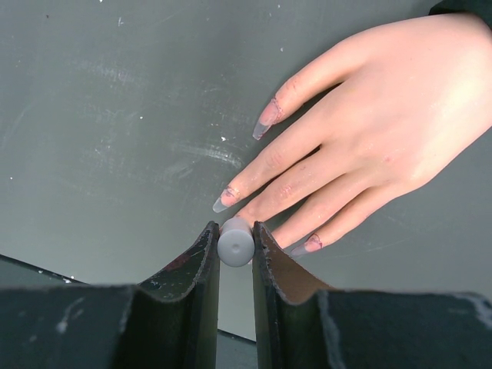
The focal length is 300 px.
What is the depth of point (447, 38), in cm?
13.6
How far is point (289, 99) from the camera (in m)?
0.168
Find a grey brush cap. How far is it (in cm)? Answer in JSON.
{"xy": [235, 241], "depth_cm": 12.4}
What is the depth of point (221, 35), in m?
0.180
